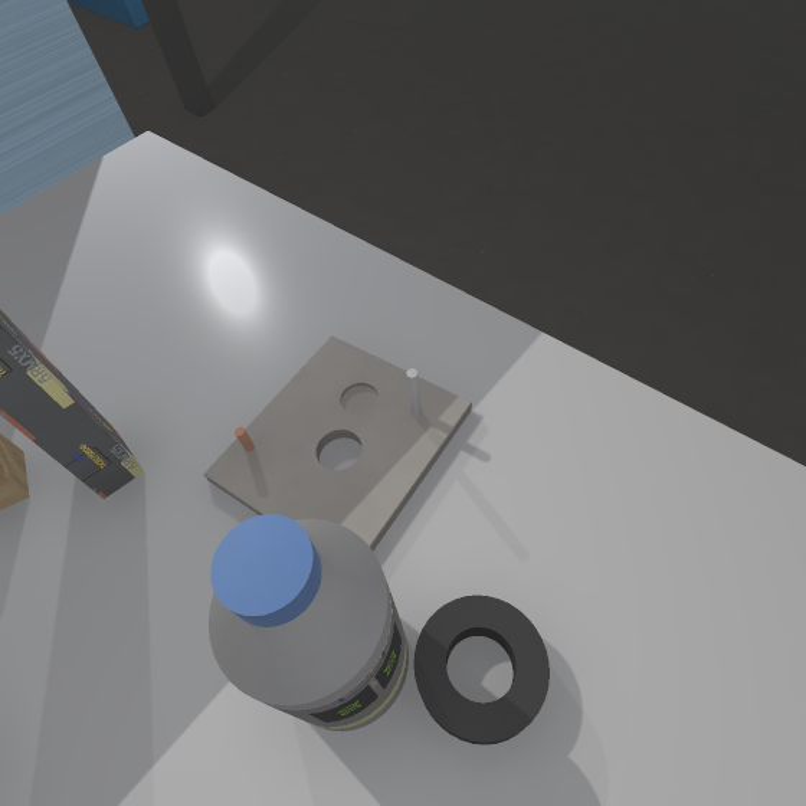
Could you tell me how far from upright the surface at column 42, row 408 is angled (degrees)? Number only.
0

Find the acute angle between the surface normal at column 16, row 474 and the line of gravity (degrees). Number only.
90

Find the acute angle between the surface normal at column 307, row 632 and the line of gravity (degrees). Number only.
57

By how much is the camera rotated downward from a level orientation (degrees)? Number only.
55

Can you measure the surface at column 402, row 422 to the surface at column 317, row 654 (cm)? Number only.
19

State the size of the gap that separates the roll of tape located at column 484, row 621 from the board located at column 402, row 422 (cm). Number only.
5

